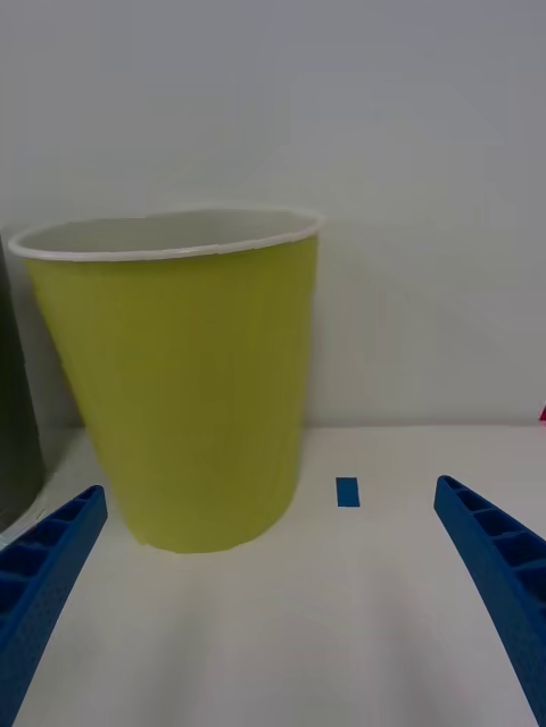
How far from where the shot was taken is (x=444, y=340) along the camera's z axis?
17.61 inches

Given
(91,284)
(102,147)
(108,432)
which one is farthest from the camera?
(102,147)

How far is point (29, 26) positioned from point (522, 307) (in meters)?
0.482

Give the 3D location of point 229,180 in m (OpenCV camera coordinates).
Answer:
(-0.036, -0.159, 0.383)

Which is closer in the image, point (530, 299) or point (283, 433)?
point (283, 433)

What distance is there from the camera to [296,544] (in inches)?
13.49

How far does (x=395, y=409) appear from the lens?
19.12 inches

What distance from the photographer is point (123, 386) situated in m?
0.266

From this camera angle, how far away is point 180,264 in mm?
224

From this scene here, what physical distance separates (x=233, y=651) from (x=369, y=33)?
0.444m

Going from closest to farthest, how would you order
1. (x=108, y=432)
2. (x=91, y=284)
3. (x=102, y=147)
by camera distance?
(x=91, y=284) < (x=108, y=432) < (x=102, y=147)

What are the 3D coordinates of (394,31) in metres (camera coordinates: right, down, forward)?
(0.093, -0.254, 0.335)

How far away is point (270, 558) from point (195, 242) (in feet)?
0.892

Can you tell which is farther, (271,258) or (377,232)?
(377,232)

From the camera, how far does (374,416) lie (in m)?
0.490

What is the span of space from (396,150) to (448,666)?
37.3 cm

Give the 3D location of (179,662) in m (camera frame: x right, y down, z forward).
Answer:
(-0.055, 0.179, 0.264)

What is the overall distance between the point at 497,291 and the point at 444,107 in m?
0.171

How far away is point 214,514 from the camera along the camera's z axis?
12.64 inches

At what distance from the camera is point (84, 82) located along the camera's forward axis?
1.151ft

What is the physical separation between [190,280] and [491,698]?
0.278 meters

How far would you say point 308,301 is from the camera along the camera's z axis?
30.0 centimetres

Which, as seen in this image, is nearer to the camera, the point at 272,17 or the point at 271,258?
the point at 271,258
